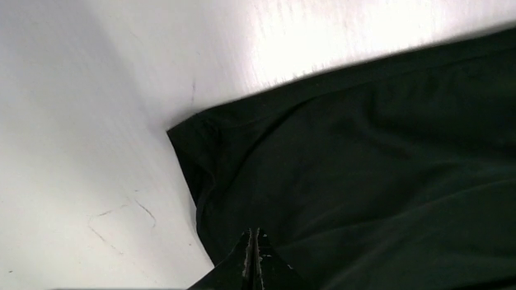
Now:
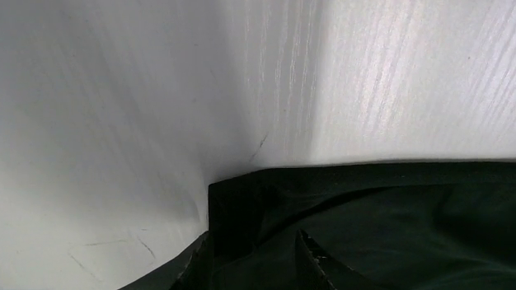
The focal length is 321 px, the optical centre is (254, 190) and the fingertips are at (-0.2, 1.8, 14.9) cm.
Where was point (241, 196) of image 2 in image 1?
[196, 138]
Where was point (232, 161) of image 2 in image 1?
[178, 106]
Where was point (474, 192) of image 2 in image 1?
[397, 86]
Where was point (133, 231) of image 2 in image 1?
[129, 194]
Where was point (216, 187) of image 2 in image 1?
[174, 133]
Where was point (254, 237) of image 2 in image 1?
[223, 178]
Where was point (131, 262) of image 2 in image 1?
[138, 226]
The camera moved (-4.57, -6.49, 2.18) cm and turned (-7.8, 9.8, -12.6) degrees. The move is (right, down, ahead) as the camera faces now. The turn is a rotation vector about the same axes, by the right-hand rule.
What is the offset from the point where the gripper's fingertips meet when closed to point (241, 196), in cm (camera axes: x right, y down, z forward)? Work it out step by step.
Same point in image 1: (196, 138)
Lens distortion: small
With the camera's turn undone = (196, 138) rotated by (7.8, -9.8, 12.6) degrees = (153, 70)
Shift in y = 70 - 196 = -126 px
Pixels from centre = 70 - 190 = -120 px
Depth = (focal length * move down - pixels from centre * move ahead) / shift = (321 * (-6.49) - (-120) * 2.18) / (-126) = (-2083.29 - (-261.6)) / (-126) = -1821.69 / (-126) = 14.5 cm
Right of the camera = (x - centre x) * depth / focal length = (241 - 254) * 14.5 / 321 = -0.6 cm
Down from the camera = (y - centre y) * depth / focal length = (196 - 190) * 14.5 / 321 = 0.3 cm
Offset = (right, down, depth) - fingertips = (-0.6, 0.3, 14.5) - (-0.2, 1.8, 14.9) = (-0.4, -1.5, -0.4) cm
Would closing now pinch that exact spot? maybe
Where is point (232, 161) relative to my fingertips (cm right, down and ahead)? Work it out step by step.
Same point in image 1: (178, 106)
Lens distortion: small
With the camera's turn undone = (178, 106) rotated by (7.8, -9.8, 12.6) degrees = (140, 29)
Shift in y = 29 - 161 = -132 px
Pixels from centre = 29 - 190 = -161 px
Depth = (focal length * move down - pixels from centre * move ahead) / shift = (321 * (-6.49) - (-161) * 2.18) / (-132) = (-2083.29 - (-350.98)) / (-132) = -1732.31 / (-132) = 13.1 cm
Right of the camera = (x - centre x) * depth / focal length = (232 - 254) * 13.1 / 321 = -0.9 cm
Down from the camera = (y - centre y) * depth / focal length = (161 - 190) * 13.1 / 321 = -1.2 cm
Offset = (right, down, depth) - fingertips = (-0.9, -1.2, 13.1) - (-0.2, 1.8, 14.9) = (-0.7, -3.0, -1.8) cm
Would closing now pinch that exact spot? no
